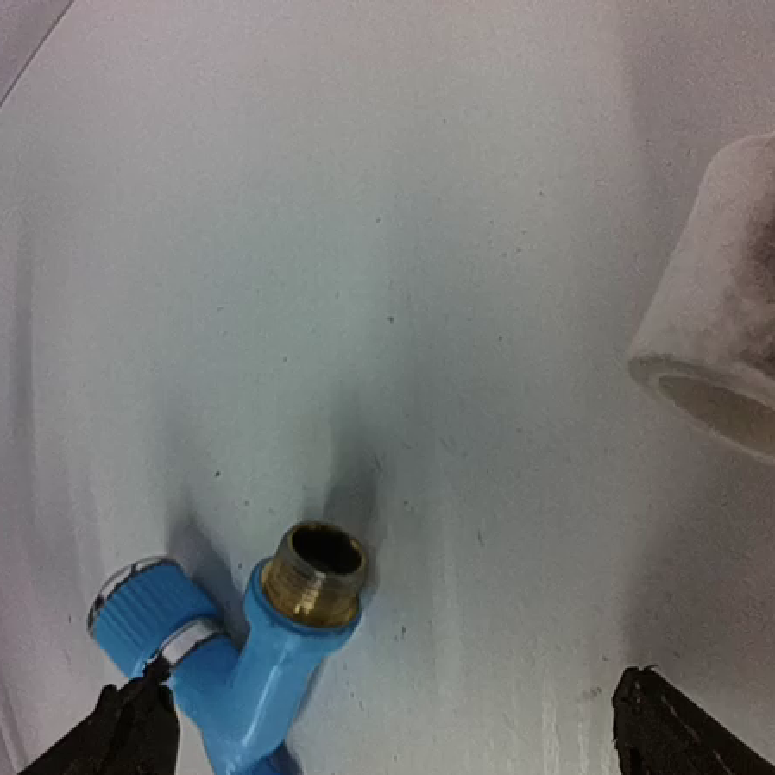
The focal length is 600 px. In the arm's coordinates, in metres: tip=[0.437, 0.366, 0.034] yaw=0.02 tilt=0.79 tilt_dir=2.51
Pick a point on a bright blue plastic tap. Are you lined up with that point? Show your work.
Bright blue plastic tap: at (240, 694)
Where the gripper would land if it went straight down: (498, 651)
Gap right in the image ≈ -0.062 m
Gap up in the image ≈ -0.023 m
Image right, in the arm's axes = (cos(yaw), sin(yaw)) = (cos(0.02), sin(0.02)) = (1.000, 0.020)
Image up, in the arm's axes = (-sin(yaw), cos(yaw)) = (-0.020, 1.000)
Move = gap right × image right + gap up × image up = -0.062 × (1.000, 0.020) + (-0.023) × (-0.020, 1.000) = (-0.062, -0.024) m
Target = tip + move = (0.437, 0.366) + (-0.062, -0.024) = (0.375, 0.342) m
Distance to move = √((-0.062)² + (-0.024)²) = 0.066 m
Lined up (within 0.02 m)? 0.066 ≥ 0.02, so no
